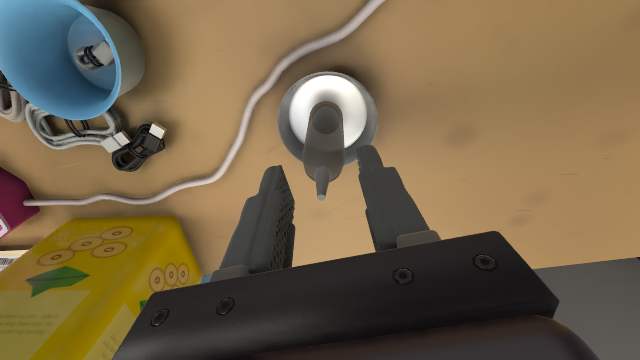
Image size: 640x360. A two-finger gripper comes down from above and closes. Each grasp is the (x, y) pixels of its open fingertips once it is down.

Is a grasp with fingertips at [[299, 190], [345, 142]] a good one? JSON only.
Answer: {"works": true}

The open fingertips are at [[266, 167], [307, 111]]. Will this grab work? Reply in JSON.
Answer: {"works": false, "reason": "misses"}

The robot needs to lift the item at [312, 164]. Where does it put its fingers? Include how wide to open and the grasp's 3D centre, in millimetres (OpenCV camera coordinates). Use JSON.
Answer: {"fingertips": [[280, 173], [367, 161]], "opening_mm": 55, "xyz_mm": [2, -8, 159]}

